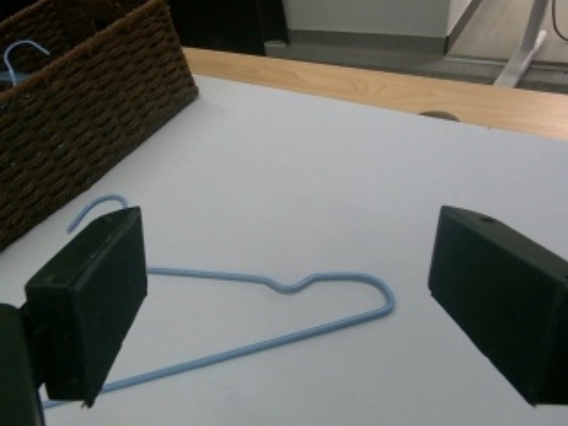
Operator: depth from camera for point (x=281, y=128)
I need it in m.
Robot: I'd say 0.406 m.
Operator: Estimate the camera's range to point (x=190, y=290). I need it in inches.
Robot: About 11.3 in.
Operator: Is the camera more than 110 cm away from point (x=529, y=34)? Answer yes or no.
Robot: Yes
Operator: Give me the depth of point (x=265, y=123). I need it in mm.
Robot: Close to 418 mm.
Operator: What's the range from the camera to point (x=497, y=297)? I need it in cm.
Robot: I'd estimate 8.2 cm.
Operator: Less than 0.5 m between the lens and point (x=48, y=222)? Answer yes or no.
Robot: Yes
